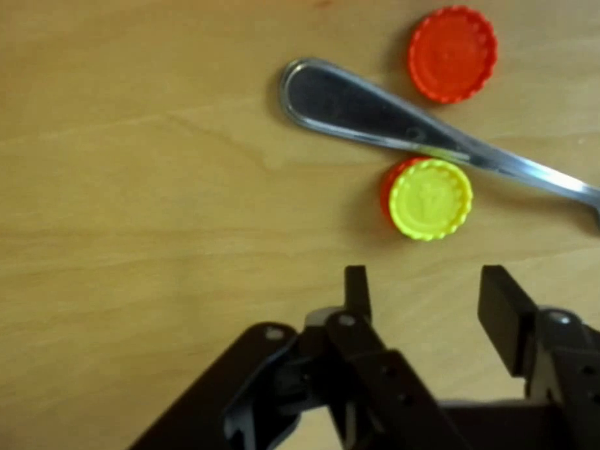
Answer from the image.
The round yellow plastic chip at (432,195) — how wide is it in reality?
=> ~3.2 cm
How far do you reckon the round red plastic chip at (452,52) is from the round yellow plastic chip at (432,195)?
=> ~5.2 cm
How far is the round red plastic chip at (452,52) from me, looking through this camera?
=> ~16.8 cm
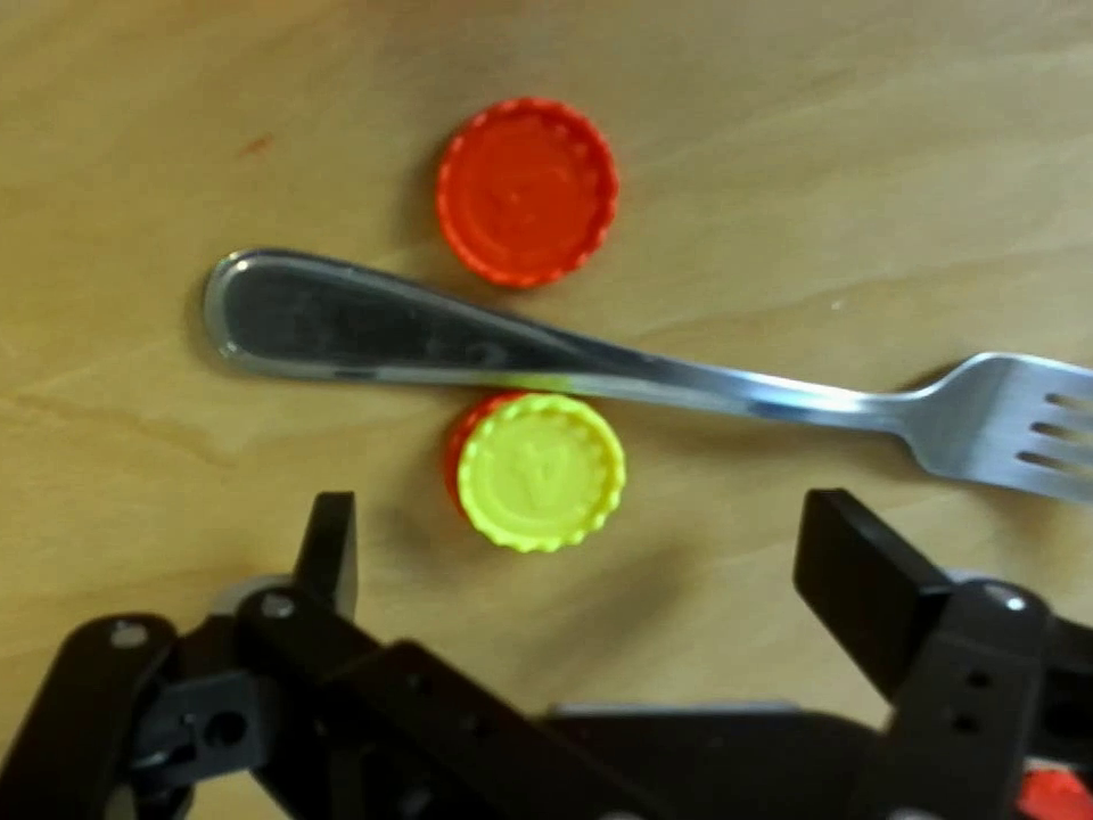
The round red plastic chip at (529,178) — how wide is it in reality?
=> ~3.1 cm
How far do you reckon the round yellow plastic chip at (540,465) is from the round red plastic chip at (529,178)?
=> ~5.3 cm
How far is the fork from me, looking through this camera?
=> ~16.4 cm
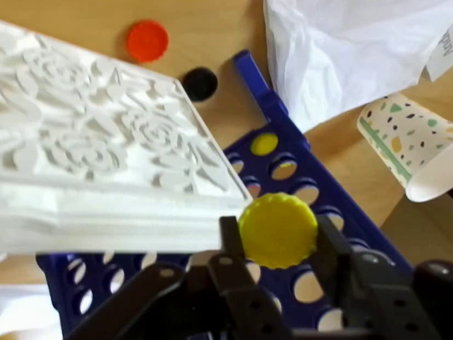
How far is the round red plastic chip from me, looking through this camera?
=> ~30.7 cm
